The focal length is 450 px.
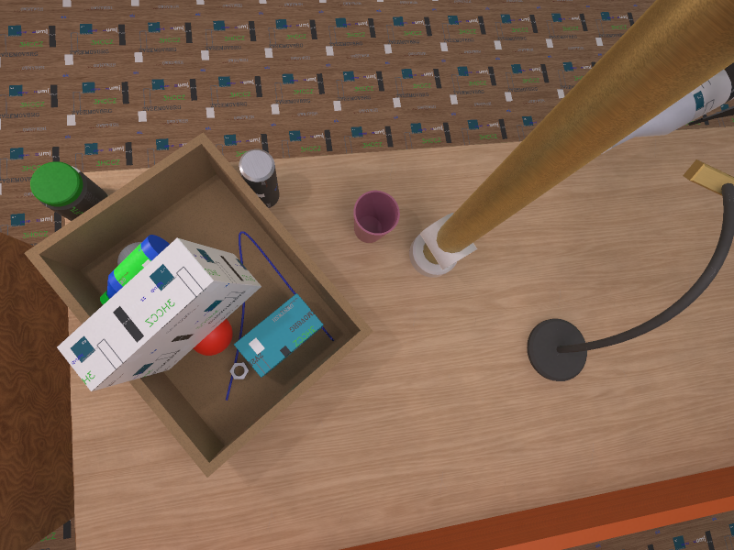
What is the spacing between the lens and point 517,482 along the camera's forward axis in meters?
0.77

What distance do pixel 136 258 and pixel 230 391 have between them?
25.9cm

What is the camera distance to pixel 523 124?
173.0 centimetres

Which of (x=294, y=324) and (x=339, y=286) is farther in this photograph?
(x=339, y=286)

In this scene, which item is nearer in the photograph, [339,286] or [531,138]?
[531,138]

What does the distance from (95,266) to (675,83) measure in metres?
0.80

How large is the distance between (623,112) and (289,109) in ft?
4.91

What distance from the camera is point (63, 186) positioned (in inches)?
25.64

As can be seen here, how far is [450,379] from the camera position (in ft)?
2.59

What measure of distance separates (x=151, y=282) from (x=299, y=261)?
0.762ft

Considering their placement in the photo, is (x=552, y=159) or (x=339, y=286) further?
(x=339, y=286)

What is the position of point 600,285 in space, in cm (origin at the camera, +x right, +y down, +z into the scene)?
(45.0, 2.0, 86.3)

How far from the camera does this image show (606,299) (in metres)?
0.86

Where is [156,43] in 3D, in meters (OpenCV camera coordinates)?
(-0.746, -0.820, 1.584)

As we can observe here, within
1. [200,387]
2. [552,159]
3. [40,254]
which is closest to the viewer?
[552,159]

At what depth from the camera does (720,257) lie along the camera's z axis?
544mm

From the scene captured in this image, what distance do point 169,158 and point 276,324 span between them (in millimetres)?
297

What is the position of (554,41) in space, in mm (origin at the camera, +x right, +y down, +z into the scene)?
(763, -950, 1819)

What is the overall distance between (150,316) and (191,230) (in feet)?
0.97

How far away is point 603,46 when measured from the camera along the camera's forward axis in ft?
6.06

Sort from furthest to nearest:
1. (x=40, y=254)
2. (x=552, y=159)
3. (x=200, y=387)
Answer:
(x=200, y=387), (x=40, y=254), (x=552, y=159)

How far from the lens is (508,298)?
832mm

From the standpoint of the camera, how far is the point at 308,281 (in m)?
0.77
